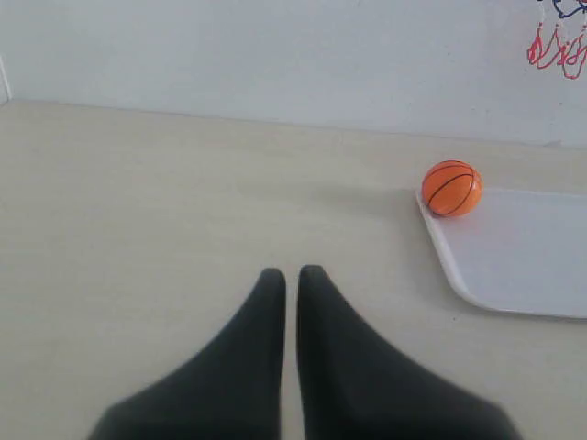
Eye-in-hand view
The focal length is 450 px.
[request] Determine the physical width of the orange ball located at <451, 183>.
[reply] Approximately 6.0 cm.
